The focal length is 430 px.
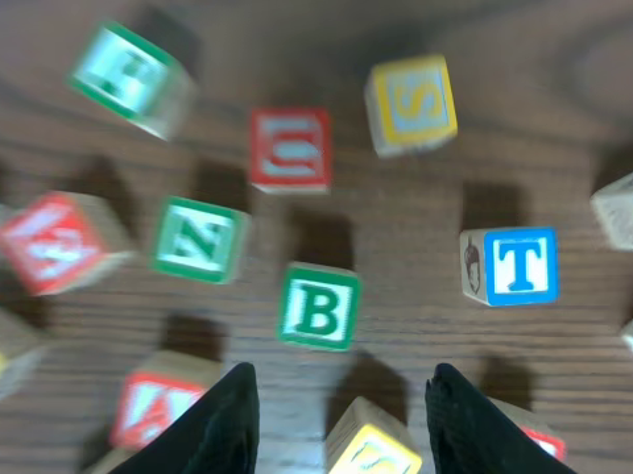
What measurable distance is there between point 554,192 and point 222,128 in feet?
0.53

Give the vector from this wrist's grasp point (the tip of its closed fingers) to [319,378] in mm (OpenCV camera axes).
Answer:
(-2, 32, 105)

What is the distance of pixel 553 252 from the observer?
0.557 ft

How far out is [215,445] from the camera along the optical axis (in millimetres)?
69

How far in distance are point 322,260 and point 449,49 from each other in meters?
0.12

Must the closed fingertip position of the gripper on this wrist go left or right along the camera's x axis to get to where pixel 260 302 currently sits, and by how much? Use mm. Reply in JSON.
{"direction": "left", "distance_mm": 30}

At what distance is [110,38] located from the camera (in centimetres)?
16.7

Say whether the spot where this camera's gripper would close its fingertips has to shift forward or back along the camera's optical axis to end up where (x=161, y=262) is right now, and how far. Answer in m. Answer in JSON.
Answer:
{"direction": "forward", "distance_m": 0.074}

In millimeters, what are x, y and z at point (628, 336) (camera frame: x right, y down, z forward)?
(150, 48, 196)

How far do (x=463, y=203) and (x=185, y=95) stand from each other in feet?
0.45

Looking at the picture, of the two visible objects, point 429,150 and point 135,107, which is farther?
point 429,150

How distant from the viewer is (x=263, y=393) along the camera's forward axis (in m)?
0.20

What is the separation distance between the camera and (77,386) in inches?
7.87

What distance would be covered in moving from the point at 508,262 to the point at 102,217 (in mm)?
169

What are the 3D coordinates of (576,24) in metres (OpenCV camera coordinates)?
(0.126, -0.103, 0.198)

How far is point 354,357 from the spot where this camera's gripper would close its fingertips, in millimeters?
109

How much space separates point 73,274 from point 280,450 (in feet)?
0.39

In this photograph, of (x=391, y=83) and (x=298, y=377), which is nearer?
(x=391, y=83)

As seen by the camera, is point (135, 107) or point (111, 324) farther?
point (111, 324)

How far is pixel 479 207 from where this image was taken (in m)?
0.20

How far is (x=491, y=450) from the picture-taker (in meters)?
0.06

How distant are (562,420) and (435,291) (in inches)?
3.57

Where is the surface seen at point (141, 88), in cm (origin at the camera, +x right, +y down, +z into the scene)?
(-6.7, -5.7, 16.8)

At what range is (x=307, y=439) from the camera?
0.20 metres

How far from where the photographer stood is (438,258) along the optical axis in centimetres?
20.0
